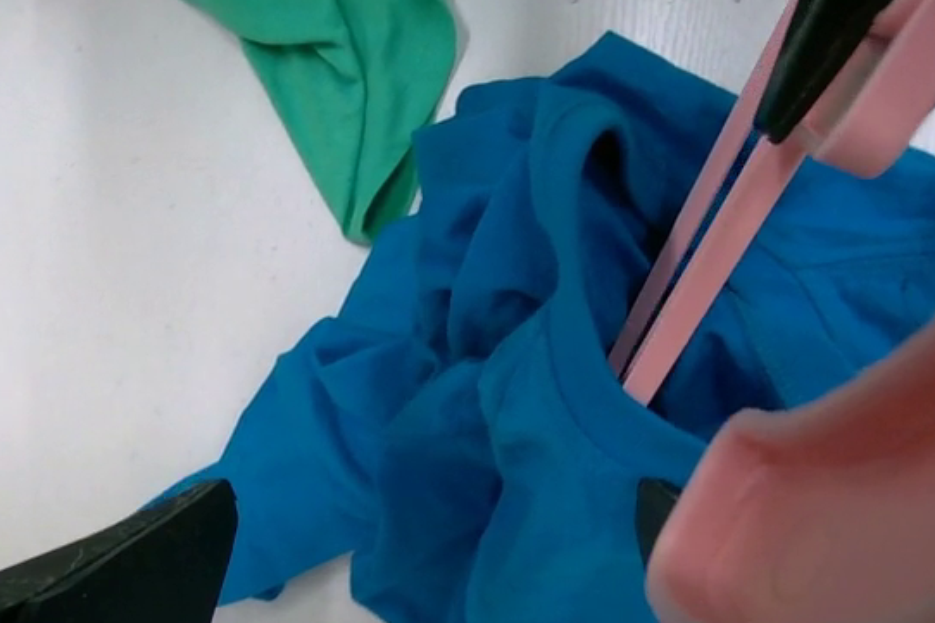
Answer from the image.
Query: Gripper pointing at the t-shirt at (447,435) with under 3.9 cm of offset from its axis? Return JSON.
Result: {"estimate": false}
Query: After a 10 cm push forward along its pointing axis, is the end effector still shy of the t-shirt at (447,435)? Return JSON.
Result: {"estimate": false}
